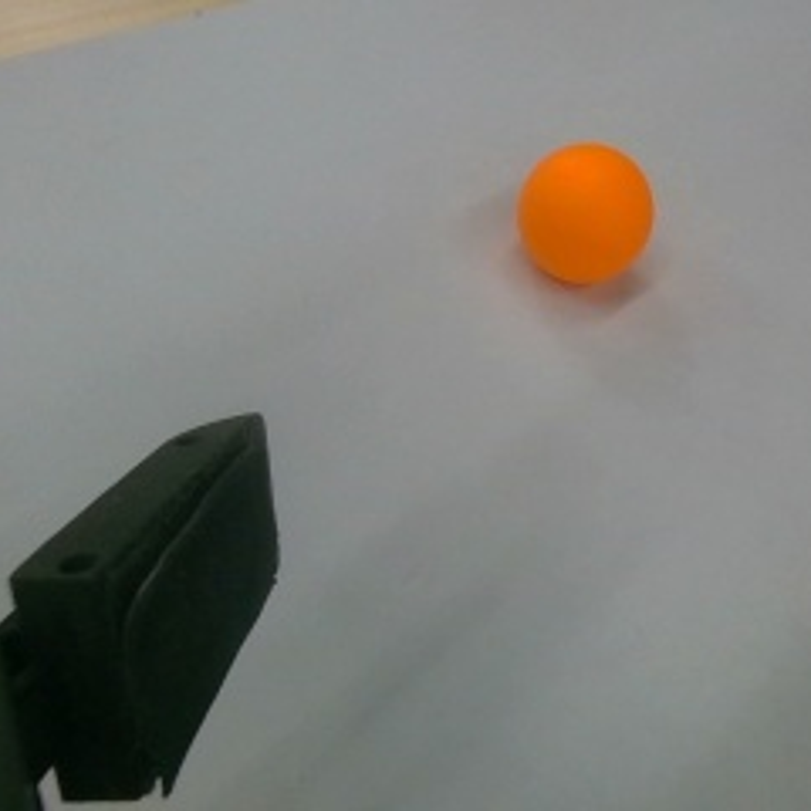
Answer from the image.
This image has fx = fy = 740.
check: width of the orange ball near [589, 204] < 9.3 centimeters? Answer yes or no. yes
